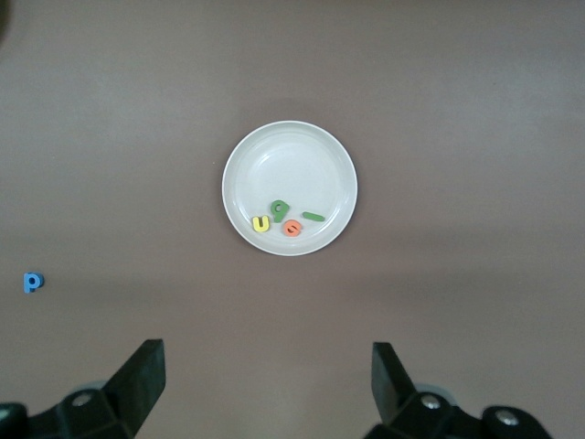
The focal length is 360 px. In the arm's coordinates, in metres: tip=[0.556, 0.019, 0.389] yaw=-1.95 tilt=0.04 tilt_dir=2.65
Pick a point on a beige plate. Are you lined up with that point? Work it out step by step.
Beige plate: at (273, 155)
Spot straight below the gripper: (286, 221)
Gap right in the picture ~ -0.017 m
Gap up in the picture ~ 0.100 m
Picture right, in the arm's axes = (cos(yaw), sin(yaw)) = (cos(-1.95), sin(-1.95)) = (-0.370, -0.929)
Picture up, in the arm's axes = (-sin(yaw), cos(yaw)) = (0.929, -0.370)
Move = gap right * picture right + gap up * picture up = -0.017 * (-0.370, -0.929) + 0.100 * (0.929, -0.370) = (0.099, -0.021) m
Target = tip + move = (0.556, 0.019) + (0.099, -0.021) = (0.655, -0.002) m
Length of the move = sqrt(0.099**2 + (-0.021)**2) = 0.101 m
Lined up (within 0.02 m)? 0.101 >= 0.02, so no
